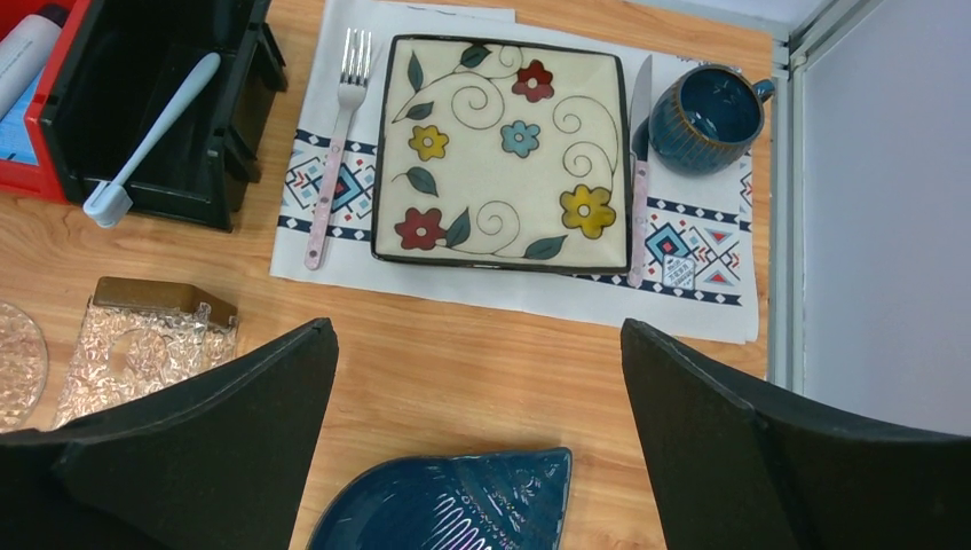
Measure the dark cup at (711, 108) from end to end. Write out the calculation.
Physical size ≈ 9.2 cm
Edge pixels: (689, 175), (725, 66)
Apparent size = √((725 - 689)² + (175 - 66)²) = 115 px
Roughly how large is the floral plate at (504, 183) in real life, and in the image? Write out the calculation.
Physical size ≈ 21.4 cm
Edge pixels: (379, 146), (629, 162)
Apparent size = √((629 - 379)² + (162 - 146)²) = 251 px
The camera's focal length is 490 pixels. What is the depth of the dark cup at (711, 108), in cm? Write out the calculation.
Distance = focal length × physical size / apparent size = 490 × 9.2 / 115 = 39.2 cm
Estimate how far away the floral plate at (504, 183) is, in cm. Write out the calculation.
Distance = focal length × physical size / apparent size = 490 × 21.4 / 251 = 41.8 cm
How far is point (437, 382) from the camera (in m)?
0.385
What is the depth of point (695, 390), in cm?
9.7
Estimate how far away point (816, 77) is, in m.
0.512
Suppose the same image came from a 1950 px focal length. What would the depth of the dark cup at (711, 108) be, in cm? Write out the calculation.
Distance = focal length × physical size / apparent size = 1950 × 9.2 / 115 = 156.0 cm
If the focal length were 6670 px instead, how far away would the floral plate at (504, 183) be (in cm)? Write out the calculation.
Distance = focal length × physical size / apparent size = 6670 × 21.4 / 251 = 568.7 cm
